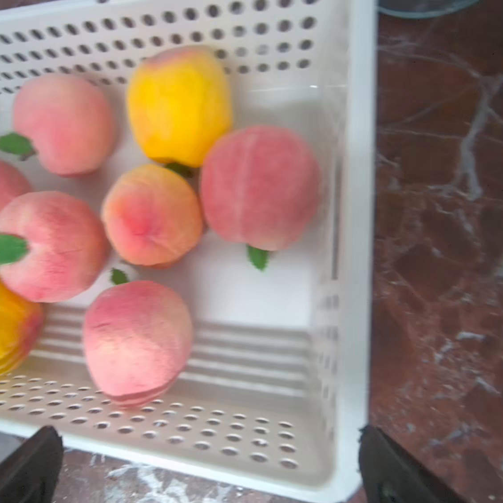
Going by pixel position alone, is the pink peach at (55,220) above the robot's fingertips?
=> Yes.
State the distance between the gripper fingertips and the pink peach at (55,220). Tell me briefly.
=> I estimate 169 mm.
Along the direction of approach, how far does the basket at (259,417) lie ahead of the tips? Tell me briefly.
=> 79 mm along the approach axis.
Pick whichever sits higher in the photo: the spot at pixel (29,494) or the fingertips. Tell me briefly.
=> The fingertips are higher in the photo.
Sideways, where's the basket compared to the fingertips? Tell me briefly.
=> 35 mm to the right or so.
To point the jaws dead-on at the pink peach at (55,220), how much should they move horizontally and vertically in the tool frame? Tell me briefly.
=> Move 104 mm to the left and 25 mm up.
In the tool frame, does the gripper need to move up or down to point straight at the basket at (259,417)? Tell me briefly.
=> It's down.
